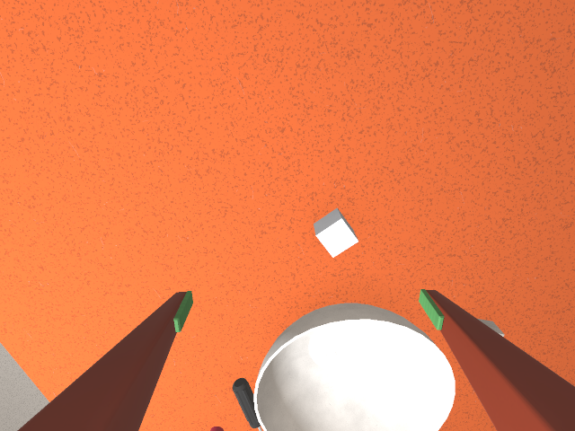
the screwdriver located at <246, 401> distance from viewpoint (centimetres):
40.4
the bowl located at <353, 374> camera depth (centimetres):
40.6
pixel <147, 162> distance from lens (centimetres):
31.8
